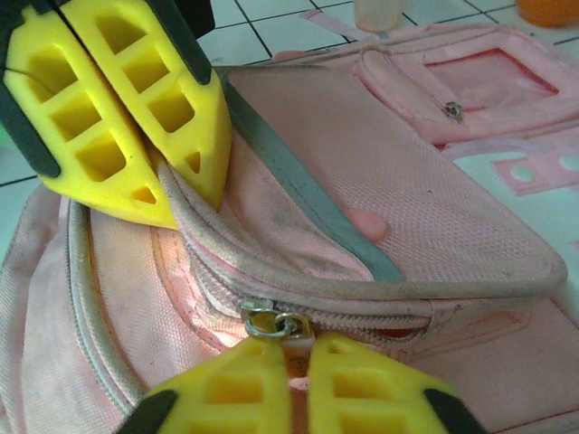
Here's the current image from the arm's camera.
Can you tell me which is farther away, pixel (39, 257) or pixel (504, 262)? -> pixel (39, 257)
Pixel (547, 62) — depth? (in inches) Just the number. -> 10.4
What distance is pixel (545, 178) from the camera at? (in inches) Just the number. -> 7.6
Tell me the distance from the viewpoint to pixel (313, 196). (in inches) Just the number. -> 4.4
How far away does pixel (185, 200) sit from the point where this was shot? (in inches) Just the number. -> 3.7
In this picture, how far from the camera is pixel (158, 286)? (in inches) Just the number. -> 4.2
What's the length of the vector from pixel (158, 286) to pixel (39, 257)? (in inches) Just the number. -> 3.9
